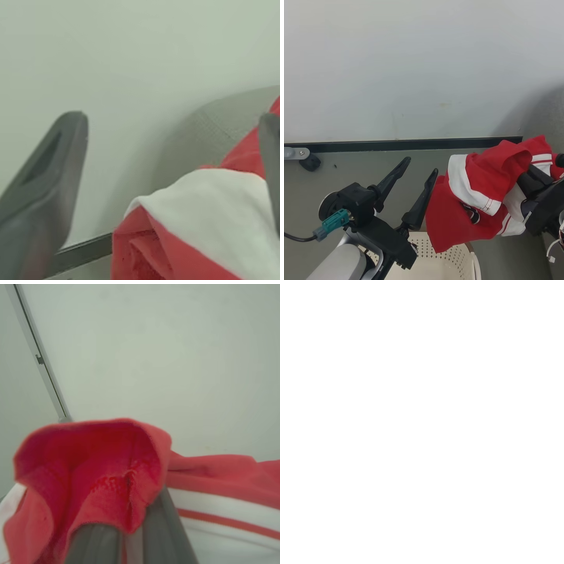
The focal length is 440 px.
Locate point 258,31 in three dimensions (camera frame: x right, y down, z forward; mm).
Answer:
(203, -184, 711)

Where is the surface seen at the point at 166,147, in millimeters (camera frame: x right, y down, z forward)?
(44, 12, 708)

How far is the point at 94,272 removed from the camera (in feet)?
2.516

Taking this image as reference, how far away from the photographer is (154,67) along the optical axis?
64.1 centimetres

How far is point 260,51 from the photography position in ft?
2.434

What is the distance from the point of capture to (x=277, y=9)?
70.8 centimetres

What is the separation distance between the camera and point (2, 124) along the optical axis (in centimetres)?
56.4

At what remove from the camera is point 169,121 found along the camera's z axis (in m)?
0.723

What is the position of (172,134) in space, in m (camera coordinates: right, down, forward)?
(0.057, -0.010, 0.743)

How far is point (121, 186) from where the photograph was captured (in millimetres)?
752

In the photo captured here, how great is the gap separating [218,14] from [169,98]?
15.4cm

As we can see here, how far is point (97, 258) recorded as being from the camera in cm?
79.1

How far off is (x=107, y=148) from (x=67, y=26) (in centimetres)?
21.9

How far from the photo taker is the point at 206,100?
2.432 feet

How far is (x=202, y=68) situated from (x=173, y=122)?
0.340 ft
